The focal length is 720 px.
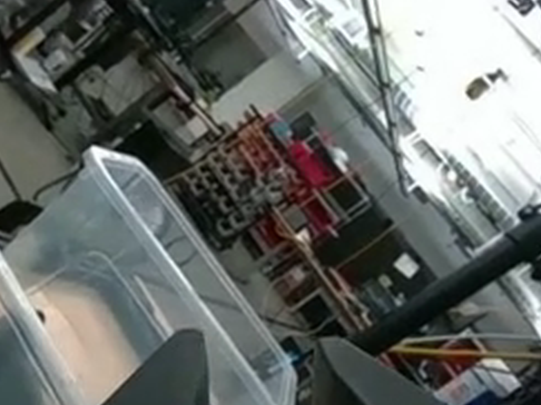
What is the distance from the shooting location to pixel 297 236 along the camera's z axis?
13.667 feet

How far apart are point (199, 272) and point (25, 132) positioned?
2.879 m

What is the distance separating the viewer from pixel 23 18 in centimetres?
353.1

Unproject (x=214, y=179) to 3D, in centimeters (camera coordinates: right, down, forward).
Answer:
(-30.8, -12.3, 389.5)

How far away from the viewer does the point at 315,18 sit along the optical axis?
4571mm

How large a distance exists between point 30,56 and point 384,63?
218.5cm

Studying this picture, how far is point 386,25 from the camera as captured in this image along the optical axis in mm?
4660

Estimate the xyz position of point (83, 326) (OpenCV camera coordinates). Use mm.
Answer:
(-134, 88, 503)

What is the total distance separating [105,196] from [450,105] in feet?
13.714

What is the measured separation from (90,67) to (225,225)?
43.80 inches

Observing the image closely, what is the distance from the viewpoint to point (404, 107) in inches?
179.11

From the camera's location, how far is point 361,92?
4.575m

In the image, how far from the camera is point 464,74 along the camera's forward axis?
449.5cm

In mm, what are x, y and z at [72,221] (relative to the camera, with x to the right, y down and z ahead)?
(-142, 14, 506)

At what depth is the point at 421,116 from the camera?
14.783 ft

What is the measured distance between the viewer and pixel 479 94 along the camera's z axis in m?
4.367

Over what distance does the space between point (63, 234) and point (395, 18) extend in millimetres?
4395
